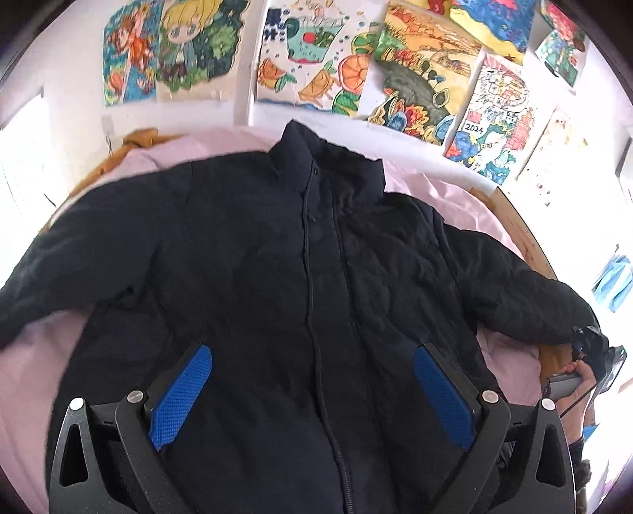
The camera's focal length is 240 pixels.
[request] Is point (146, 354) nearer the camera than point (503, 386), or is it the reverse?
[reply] point (146, 354)
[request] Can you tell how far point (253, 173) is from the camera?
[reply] approximately 36.9 cm
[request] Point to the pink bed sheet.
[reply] (454, 197)
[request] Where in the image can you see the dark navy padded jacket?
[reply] (276, 257)
